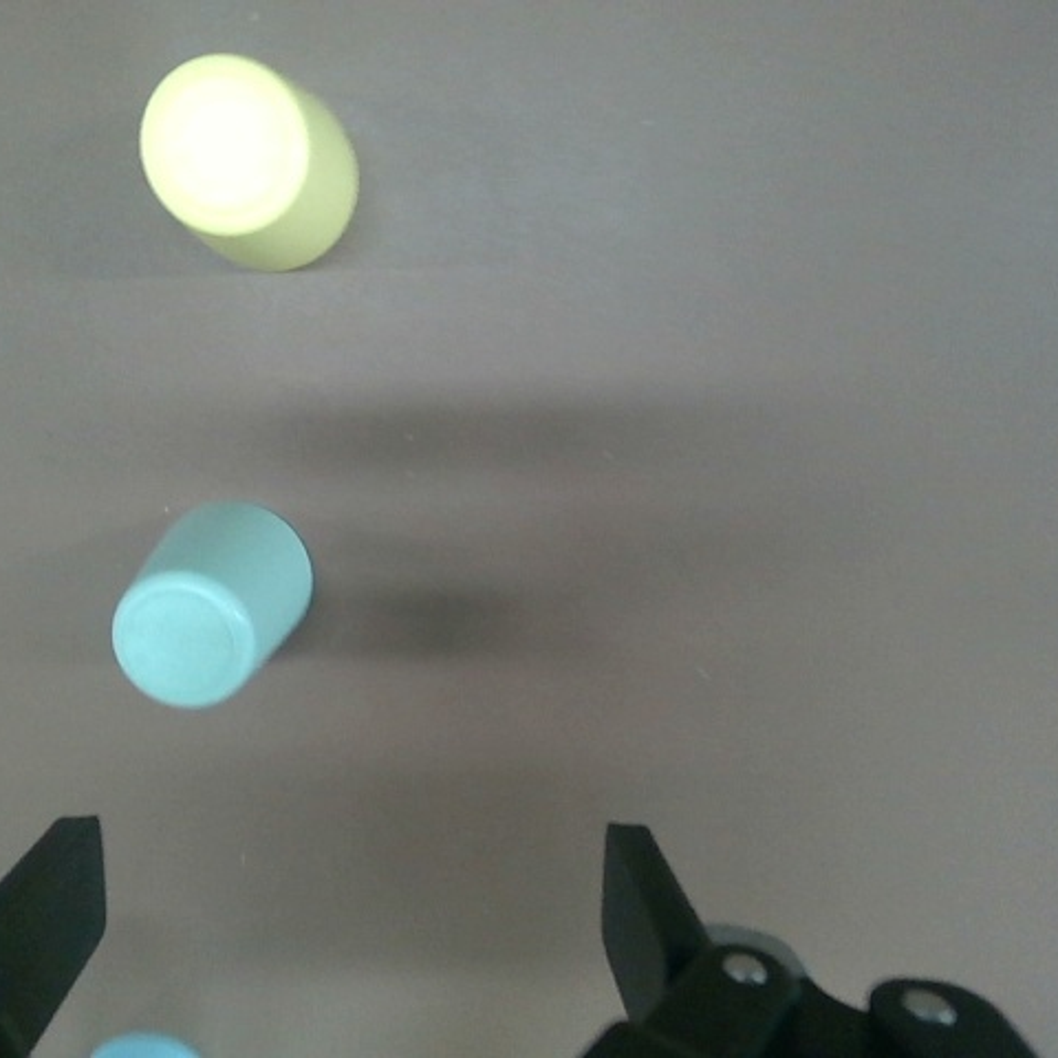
(1) Does the yellow cup fit in 3cm of space side to side?
Solution: Nope
(2) Depth reading at the yellow cup?
Solution: 28cm
